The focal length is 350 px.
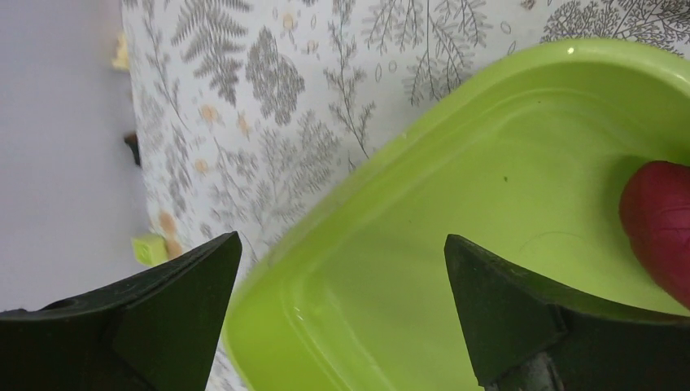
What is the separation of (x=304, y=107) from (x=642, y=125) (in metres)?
0.216

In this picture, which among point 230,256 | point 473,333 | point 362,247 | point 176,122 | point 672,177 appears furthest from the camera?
point 176,122

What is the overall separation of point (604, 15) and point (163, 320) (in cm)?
24.4

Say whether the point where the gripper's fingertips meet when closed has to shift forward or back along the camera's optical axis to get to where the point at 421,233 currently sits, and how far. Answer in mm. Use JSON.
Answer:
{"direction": "forward", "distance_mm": 118}

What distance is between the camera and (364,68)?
0.250 metres

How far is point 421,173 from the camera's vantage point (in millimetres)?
254

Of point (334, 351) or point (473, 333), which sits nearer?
point (473, 333)

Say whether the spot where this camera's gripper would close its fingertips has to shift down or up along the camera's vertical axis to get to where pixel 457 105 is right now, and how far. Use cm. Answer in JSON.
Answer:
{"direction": "up", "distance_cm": 6.0}

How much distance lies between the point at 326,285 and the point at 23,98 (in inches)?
12.45

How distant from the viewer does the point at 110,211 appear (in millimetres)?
399

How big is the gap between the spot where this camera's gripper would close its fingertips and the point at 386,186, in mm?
125

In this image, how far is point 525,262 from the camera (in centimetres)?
24.1

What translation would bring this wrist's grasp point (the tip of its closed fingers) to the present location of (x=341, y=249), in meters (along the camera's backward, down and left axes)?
(-0.158, 0.025, 0.003)

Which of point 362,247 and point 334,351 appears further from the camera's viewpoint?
point 334,351

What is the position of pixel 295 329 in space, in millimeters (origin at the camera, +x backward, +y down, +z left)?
(-355, 132, 52)

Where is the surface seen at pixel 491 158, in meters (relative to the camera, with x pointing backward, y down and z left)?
(-0.230, -0.027, -0.095)

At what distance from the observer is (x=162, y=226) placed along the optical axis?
1.380ft

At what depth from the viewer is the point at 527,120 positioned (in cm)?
21.3

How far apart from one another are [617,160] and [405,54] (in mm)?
143

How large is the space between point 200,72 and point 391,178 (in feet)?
0.667

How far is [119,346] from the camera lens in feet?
0.236

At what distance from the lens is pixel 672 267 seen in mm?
165

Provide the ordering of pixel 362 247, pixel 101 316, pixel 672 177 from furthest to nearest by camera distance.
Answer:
1. pixel 362 247
2. pixel 672 177
3. pixel 101 316

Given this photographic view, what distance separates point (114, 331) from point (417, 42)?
226mm

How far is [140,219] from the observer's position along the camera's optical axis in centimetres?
43.4

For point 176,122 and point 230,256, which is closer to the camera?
point 230,256

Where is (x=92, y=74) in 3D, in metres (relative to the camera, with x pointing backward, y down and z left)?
(-0.351, -0.126, 0.258)
